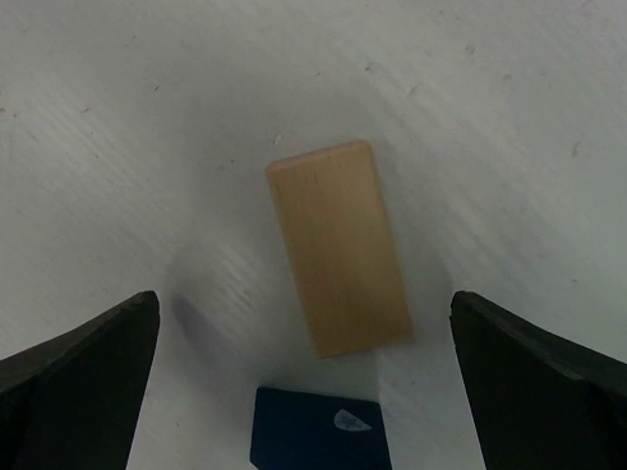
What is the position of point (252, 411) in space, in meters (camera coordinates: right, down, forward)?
(-0.020, 0.059, 0.166)

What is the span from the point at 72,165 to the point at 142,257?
3.4cm

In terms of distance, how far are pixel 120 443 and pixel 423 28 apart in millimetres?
133

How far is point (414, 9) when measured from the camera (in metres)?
0.139

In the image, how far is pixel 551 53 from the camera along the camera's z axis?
0.462ft

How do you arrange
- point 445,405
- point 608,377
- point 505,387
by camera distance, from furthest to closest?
point 445,405
point 505,387
point 608,377

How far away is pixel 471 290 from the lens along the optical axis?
0.512ft

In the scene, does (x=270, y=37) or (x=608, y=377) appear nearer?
(x=608, y=377)

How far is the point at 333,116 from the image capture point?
0.146m

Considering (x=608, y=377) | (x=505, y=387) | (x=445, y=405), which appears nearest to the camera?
(x=608, y=377)

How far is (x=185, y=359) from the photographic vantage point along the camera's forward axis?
16.3 cm

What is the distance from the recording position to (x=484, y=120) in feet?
0.477

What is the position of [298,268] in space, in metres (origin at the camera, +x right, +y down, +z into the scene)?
(-0.004, 0.010, 0.143)

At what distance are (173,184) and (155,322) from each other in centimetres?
4.1

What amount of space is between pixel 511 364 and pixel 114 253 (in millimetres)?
117

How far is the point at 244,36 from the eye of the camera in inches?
5.58

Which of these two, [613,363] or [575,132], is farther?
[575,132]

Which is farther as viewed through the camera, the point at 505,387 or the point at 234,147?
the point at 234,147

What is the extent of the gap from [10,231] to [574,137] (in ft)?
0.566

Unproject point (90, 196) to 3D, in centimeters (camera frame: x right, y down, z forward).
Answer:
(-6.8, -1.2, 15.2)

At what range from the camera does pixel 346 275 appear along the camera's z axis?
14.3 cm

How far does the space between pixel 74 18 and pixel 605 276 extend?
17.6 centimetres

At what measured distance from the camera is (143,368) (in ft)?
0.437
